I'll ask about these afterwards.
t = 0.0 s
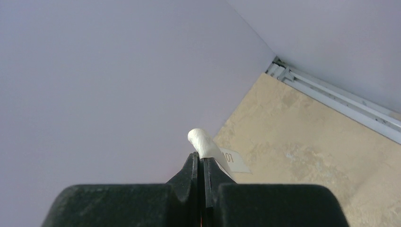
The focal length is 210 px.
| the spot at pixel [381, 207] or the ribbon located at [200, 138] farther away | The spot at pixel [381, 207]. |
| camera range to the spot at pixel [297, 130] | 53.4 centimeters. |
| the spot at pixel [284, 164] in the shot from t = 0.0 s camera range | 52.8 centimeters. |
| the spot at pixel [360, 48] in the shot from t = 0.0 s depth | 29.9 centimeters. |
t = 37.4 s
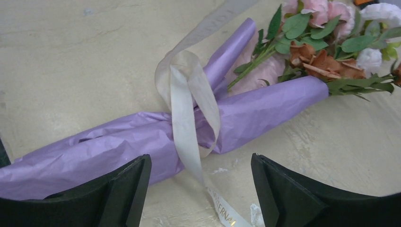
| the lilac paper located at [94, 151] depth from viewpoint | 18.0 centimeters. |
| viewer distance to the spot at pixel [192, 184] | 28.9 centimeters. |
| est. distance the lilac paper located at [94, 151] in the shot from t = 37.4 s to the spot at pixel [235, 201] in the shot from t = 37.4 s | 20.0 centimeters. |
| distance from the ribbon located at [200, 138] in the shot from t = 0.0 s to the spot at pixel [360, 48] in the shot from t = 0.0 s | 30.2 centimeters. |
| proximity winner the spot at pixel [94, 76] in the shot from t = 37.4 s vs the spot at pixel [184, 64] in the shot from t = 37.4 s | The spot at pixel [184, 64] in the shot from t = 37.4 s. |
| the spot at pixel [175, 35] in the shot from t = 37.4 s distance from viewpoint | 34.8 centimeters. |
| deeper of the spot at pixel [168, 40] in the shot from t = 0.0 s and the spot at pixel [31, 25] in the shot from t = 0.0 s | The spot at pixel [168, 40] in the shot from t = 0.0 s. |
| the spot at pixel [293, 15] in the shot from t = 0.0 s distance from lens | 34.5 centimeters. |
